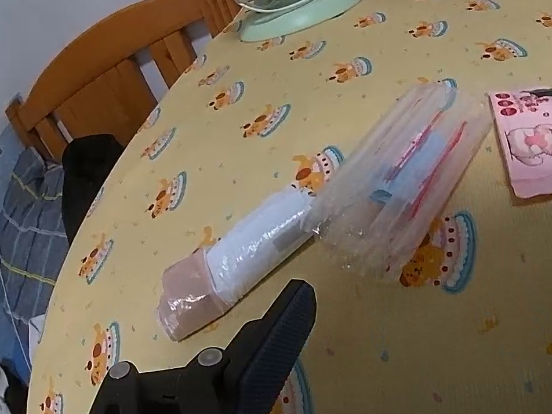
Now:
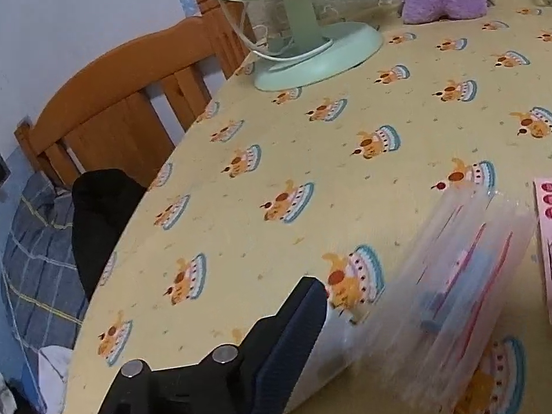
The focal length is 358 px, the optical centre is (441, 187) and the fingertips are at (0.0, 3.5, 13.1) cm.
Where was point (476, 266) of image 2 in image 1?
[430, 145]
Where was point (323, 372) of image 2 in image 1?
[280, 243]
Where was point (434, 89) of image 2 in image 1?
[406, 28]
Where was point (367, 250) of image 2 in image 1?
[333, 150]
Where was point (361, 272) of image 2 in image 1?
[326, 168]
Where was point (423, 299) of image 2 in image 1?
[377, 171]
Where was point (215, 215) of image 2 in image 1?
[198, 140]
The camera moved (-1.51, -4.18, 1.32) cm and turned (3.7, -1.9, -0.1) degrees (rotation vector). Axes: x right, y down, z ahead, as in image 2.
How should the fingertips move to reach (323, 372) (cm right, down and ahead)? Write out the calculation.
In image 1: (280, 243)
Lens distortion: too large to triangulate
Depth by eye ≈ 12.5 cm
Right of the camera ≈ -4.8 cm
Down from the camera ≈ 7.5 cm
Offset = (right, down, depth) - fingertips = (-4.8, 7.5, 12.5) - (0.0, 3.5, 13.1) = (-4.8, 4.0, -0.6) cm
If I closed now, would that point be between the fingertips? no
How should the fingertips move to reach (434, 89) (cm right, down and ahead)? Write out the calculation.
In image 1: (406, 28)
Lens distortion: too large to triangulate
Depth by eye ≈ 30.7 cm
Right of the camera ≈ -0.7 cm
Down from the camera ≈ -8.6 cm
Offset = (right, down, depth) - fingertips = (-0.7, -8.6, 30.7) - (0.0, 3.5, 13.1) = (-0.7, -12.1, 17.6) cm
If I closed now, would that point be between the fingertips? no
